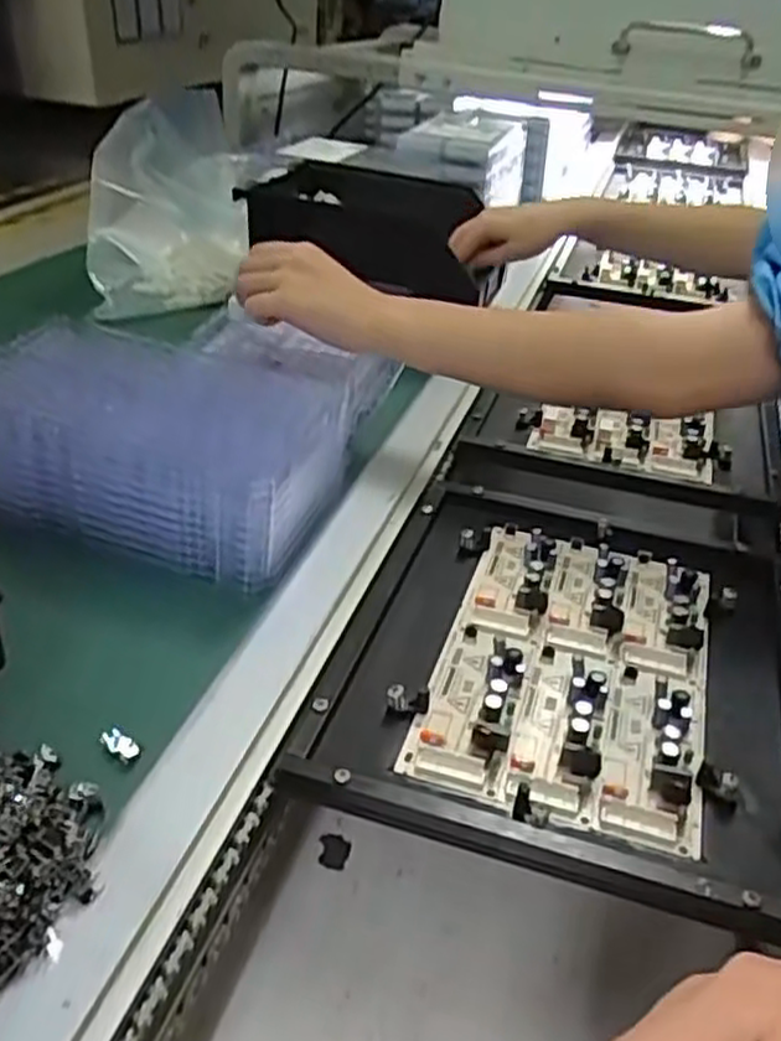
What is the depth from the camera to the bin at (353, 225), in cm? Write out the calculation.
Opposite edges: (247, 223), (504, 269)
True size parallel to the image plane ≈ 24.0 cm
Size in the image = √((504 - 247)² + (269 - 223)²) = 261 px
Focal length ≈ 860 px
Depth = focal length · true size / size in the image = 860 · 24.0 / 261 = 79.1 cm
